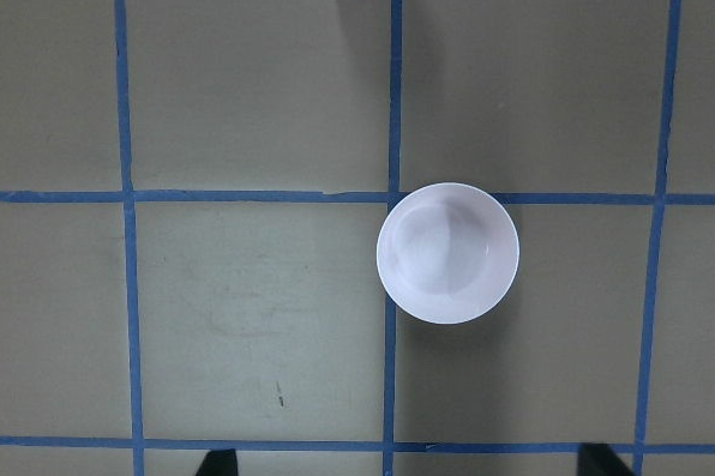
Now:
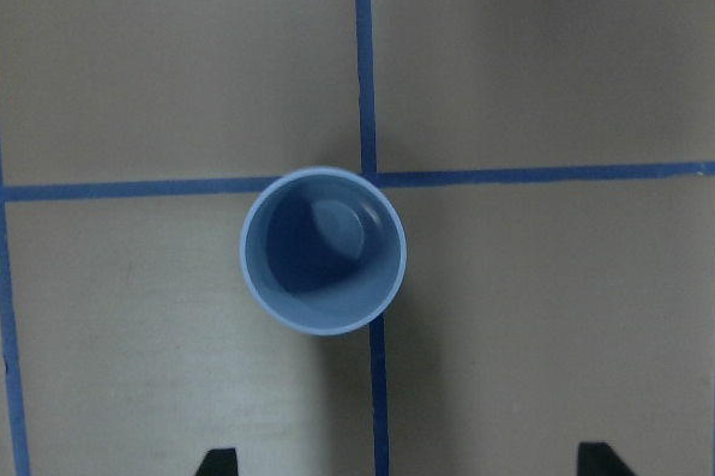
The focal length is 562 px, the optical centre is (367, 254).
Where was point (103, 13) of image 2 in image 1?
out of view
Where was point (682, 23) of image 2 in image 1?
out of view
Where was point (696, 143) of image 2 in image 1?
out of view
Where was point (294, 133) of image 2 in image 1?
out of view
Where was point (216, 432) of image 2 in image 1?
[263, 56]
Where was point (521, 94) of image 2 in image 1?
out of view
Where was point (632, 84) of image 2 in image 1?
out of view
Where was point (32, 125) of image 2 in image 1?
out of view
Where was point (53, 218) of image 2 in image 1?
out of view
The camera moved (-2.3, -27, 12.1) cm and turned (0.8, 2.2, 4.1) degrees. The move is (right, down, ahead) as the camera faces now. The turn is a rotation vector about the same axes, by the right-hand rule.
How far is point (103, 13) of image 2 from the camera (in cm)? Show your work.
Match in image 1: out of view, so can't triangulate
Depth ≈ 33.5 cm
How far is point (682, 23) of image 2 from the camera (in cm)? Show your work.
Match in image 1: out of view, so can't triangulate
Depth ≈ 34.8 cm
